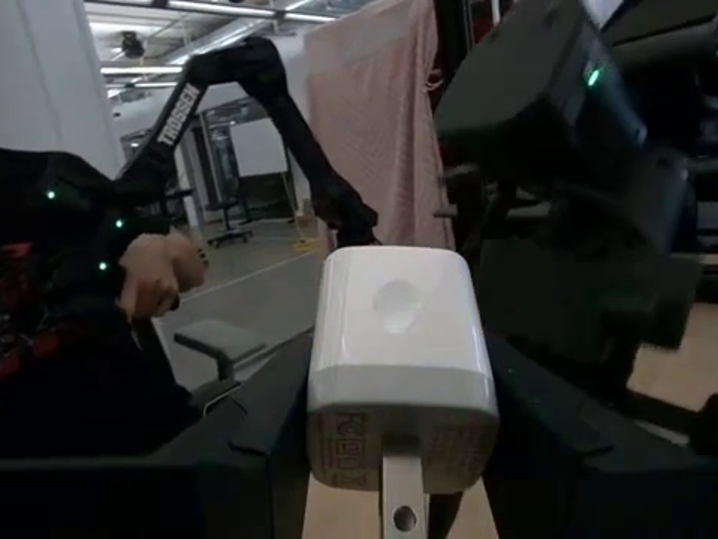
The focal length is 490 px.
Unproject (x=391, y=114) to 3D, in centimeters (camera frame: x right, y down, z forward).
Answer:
(15.9, -78.2, 247.7)

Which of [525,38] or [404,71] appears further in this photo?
[404,71]

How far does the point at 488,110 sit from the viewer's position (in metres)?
0.197

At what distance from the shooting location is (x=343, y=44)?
102.76 inches

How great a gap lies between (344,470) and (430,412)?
0.85 inches

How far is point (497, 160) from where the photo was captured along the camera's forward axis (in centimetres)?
19.9

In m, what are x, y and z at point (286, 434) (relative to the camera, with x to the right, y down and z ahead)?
(-0.010, 0.023, 0.066)

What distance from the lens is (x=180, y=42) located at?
470.7 centimetres

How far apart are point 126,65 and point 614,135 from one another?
208.73 inches

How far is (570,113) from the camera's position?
18.2 cm

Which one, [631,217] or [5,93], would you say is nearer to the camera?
[631,217]

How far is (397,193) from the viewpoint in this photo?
101.36 inches

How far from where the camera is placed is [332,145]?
9.360 feet

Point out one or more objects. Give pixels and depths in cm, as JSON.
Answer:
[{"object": "pinkish cloth", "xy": [373, 128], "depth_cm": 258.5}]

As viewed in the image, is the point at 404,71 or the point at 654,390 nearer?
the point at 654,390

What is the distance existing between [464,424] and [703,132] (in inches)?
8.75

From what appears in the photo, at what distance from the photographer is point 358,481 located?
9.0 cm

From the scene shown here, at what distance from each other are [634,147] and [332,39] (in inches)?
108.51
